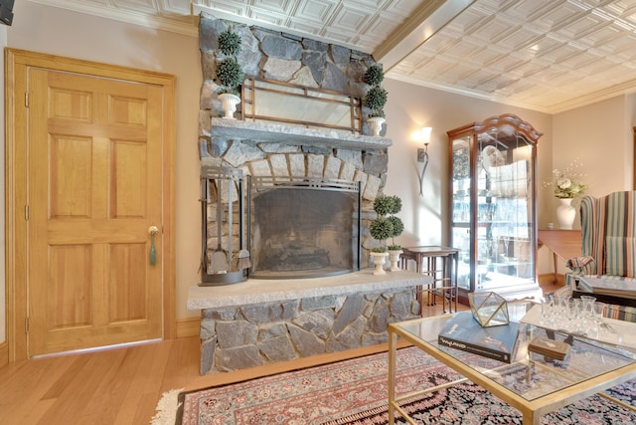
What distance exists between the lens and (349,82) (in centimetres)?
259

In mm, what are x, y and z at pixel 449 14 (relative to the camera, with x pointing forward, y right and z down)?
(1976, 960, -1442)

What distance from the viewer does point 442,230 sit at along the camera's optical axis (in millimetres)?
3271

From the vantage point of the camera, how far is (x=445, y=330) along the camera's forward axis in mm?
1204

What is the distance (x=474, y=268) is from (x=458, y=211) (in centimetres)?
67

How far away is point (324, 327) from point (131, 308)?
4.97 ft

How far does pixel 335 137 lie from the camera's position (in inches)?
89.1

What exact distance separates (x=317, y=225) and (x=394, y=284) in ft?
2.64

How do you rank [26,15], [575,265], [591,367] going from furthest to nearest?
[575,265], [26,15], [591,367]

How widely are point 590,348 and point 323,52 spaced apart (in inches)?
105

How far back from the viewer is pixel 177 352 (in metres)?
2.01

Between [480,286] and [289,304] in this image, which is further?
[480,286]

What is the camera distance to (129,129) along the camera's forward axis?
82.4 inches

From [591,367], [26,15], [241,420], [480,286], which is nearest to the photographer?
[591,367]

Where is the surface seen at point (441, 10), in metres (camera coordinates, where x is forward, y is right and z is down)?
(1.93, 0.88, -1.44)

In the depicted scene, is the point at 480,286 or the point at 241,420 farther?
the point at 480,286

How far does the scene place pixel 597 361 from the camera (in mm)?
1033

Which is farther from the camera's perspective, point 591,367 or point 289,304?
point 289,304

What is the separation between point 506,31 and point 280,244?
268cm

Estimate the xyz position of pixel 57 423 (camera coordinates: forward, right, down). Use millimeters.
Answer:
(1324, -1275, 1030)

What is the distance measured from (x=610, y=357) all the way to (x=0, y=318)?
3334 millimetres

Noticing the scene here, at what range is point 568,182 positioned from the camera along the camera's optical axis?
3.45 meters

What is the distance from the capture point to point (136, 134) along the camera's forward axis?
2109 mm
